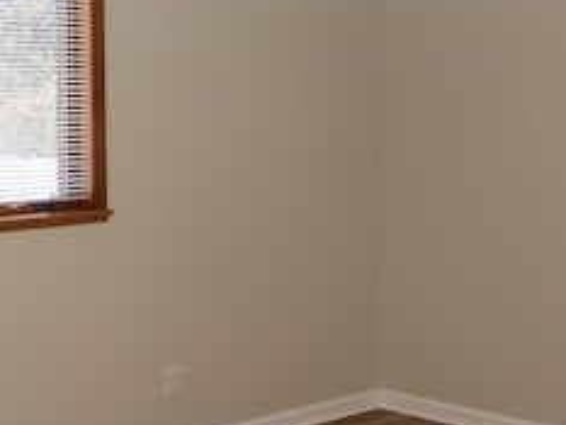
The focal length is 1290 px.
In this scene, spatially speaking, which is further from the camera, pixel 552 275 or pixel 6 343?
pixel 552 275

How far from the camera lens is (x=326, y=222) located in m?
5.99

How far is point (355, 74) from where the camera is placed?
608 centimetres

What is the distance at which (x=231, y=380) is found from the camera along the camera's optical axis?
5620 millimetres

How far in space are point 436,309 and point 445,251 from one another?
28 centimetres

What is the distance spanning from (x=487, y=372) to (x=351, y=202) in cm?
100

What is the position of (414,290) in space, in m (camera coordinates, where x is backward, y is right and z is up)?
(-6.17, 0.62, -0.37)

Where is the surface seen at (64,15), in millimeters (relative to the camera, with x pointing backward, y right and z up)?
(-4929, -837, 753)

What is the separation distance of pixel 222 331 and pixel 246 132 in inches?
34.1

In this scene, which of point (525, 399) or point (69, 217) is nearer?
point (69, 217)

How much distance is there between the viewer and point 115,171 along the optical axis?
16.7 ft

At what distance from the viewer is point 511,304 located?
19.1ft

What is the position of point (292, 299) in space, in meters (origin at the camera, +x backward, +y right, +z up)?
(-5.86, 0.04, -0.40)

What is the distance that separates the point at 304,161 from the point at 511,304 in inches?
44.1

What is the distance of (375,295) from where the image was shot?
20.6ft

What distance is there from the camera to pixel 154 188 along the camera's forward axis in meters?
5.24

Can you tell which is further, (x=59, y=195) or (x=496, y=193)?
(x=496, y=193)

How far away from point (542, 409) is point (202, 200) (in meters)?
1.77

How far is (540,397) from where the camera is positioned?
18.9ft

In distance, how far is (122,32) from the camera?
5.07 meters

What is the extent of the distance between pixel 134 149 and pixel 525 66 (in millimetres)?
1769
